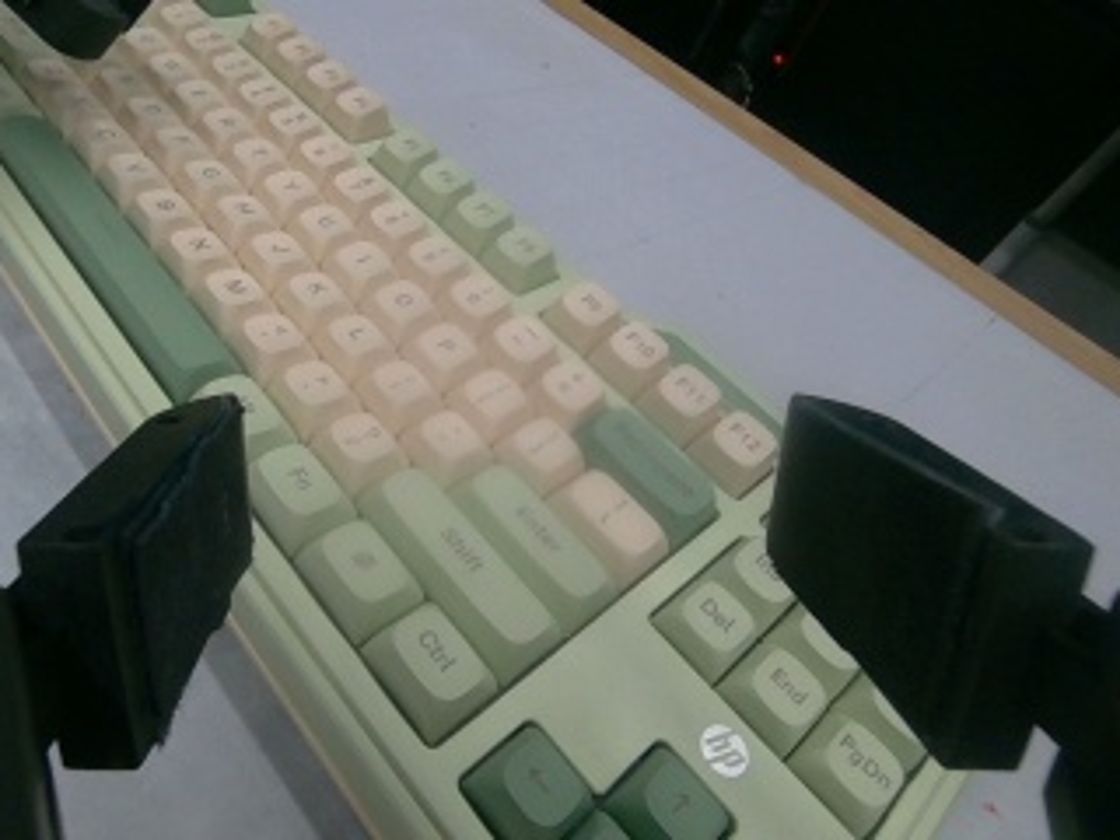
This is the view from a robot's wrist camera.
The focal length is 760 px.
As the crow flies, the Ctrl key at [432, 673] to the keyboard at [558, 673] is 0.03 m.
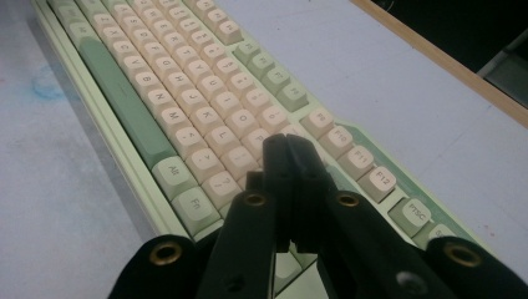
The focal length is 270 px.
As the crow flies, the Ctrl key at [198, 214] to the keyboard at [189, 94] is 0.09 m.
